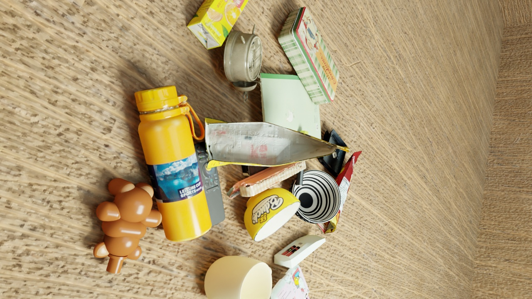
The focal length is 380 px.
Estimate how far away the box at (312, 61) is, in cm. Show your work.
Opposite edges: (288, 15), (331, 101)
True size ≈ 22.2 cm
Apparent size = √((331 − 288)² + (101 − 15)²) = 96 px
Distance = focal length × true size ÷ apparent size = 380 × 22.2 ÷ 96 = 87.9 cm
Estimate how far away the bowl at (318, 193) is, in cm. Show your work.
Opposite edges: (315, 170), (315, 223)
True size ≈ 12.3 cm
Apparent size = 223 − 170 = 53 px
Distance = focal length × true size ÷ apparent size = 380 × 12.3 ÷ 53 = 88.2 cm
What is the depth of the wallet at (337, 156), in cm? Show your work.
Opposite edges: (333, 129), (335, 177)
True size ≈ 12.5 cm
Apparent size = √((335 − 333)² + (177 − 129)²) = 48 px
Distance = focal length × true size ÷ apparent size = 380 × 12.5 ÷ 48 = 99.0 cm
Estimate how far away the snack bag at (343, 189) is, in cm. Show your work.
Opposite edges: (356, 151), (324, 233)
True size ≈ 22.6 cm
Apparent size = √((356 − 324)² + (233 − 151)²) = 88 px
Distance = focal length × true size ÷ apparent size = 380 × 22.6 ÷ 88 = 97.6 cm
